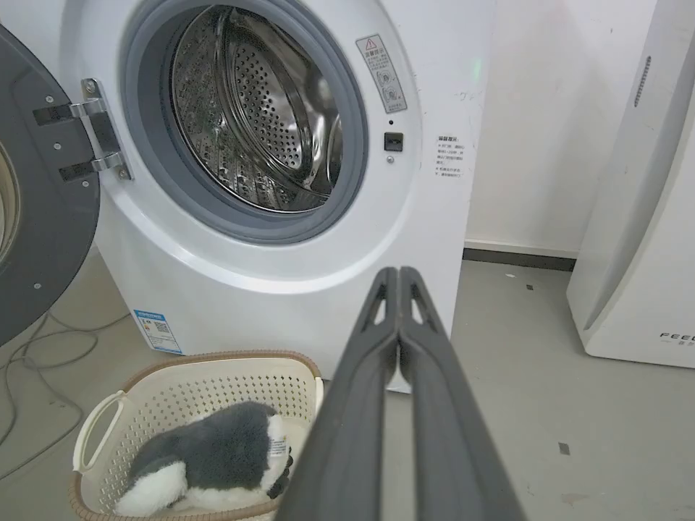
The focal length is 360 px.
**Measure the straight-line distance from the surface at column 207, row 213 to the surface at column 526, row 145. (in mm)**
712 mm

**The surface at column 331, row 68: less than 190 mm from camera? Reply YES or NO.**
NO

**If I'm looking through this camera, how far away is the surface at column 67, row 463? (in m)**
0.62 m

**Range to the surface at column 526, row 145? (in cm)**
80 cm

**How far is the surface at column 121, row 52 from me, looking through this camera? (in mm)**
461 mm

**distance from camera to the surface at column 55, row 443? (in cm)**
65 cm

